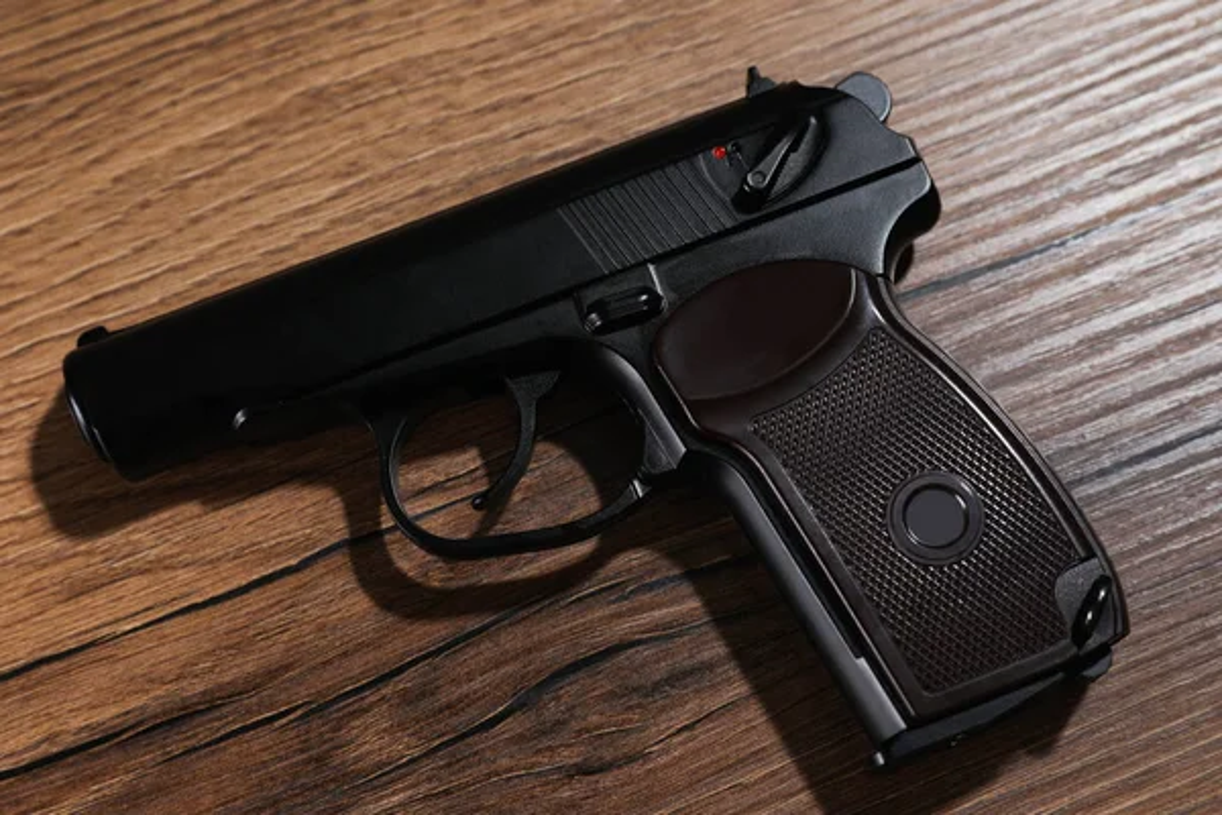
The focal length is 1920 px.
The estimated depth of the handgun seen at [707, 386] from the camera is 34.6 centimetres.
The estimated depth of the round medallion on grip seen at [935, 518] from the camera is 33.5 centimetres.
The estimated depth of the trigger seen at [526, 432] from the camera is 36.4 centimetres.
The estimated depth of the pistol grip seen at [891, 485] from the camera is 33.7 centimetres.
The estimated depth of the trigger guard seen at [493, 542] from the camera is 36.1 centimetres.
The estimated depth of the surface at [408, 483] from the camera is 37.8 centimetres.
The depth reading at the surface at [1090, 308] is 38.4 centimetres.
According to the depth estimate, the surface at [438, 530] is 37.4 centimetres from the camera.
